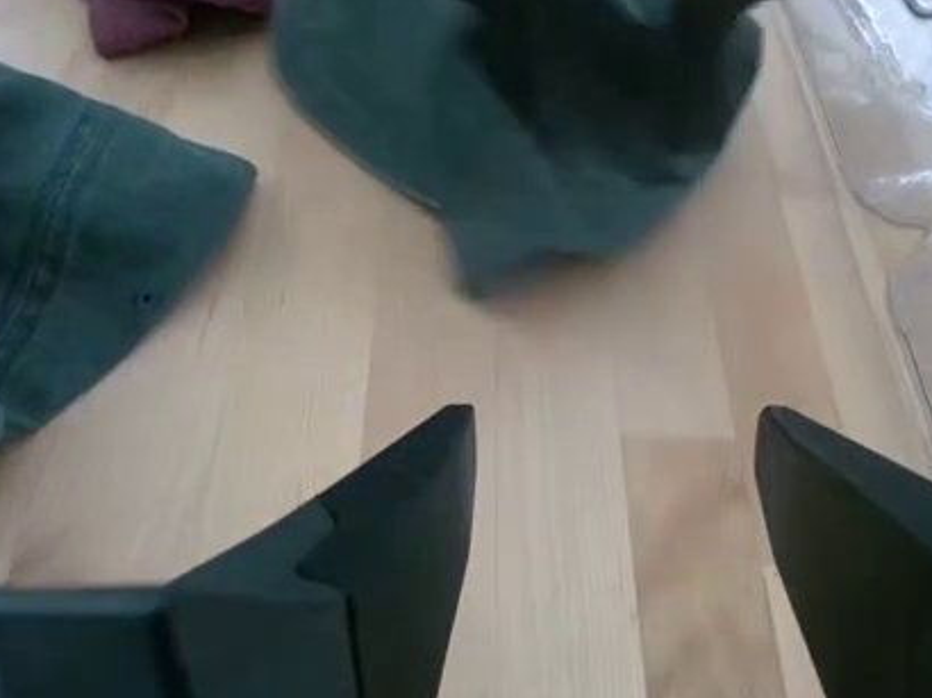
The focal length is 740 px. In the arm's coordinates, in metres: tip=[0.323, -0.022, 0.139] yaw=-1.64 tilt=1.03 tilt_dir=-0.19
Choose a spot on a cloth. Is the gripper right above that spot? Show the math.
Cloth: at (32, 214)
Where the gripper would land: (480, 685)
Gap right in the image: about -0.169 m
Gap up in the image: about 0.132 m
Image right, in the arm's axes = (cos(yaw), sin(yaw)) = (cos(-1.64), sin(-1.64)) = (-0.069, -0.998)
Image up, in the arm's axes = (-sin(yaw), cos(yaw)) = (0.998, -0.069)
Move = gap right * image right + gap up * image up = -0.169 * (-0.069, -0.998) + 0.132 * (0.998, -0.069) = (0.143, 0.160) m
Target = tip + move = (0.323, -0.022) + (0.143, 0.160) = (0.466, 0.138) m
Distance to move = sqrt(0.143^2 + 0.160^2) = 0.215 m
Lined up (within 0.02 m)? 0.215 >= 0.02, so no
